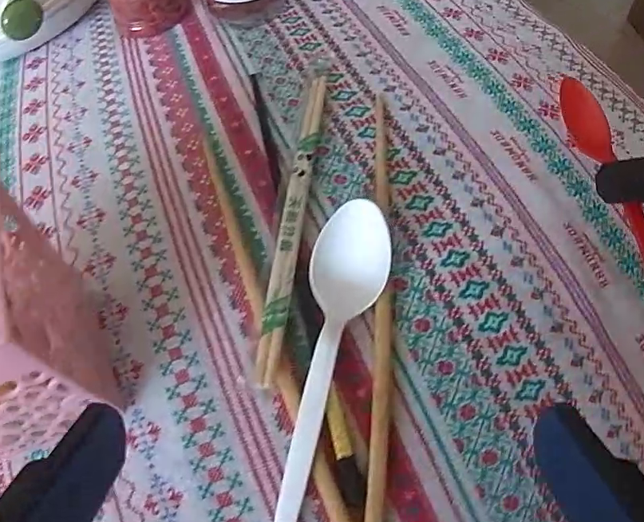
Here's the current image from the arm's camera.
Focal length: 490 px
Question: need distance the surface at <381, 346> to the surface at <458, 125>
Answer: I get 0.146 metres.

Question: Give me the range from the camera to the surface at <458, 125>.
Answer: About 0.273 metres.

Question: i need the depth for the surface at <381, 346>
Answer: Maybe 0.203 metres.

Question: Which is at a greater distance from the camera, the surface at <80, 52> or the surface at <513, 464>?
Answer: The surface at <80, 52> is further away.

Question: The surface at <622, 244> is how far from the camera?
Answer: Roughly 0.231 metres.

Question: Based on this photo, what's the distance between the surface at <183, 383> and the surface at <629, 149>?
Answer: Approximately 0.291 metres.

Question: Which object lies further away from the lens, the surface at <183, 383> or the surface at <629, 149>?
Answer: It would be the surface at <629, 149>.

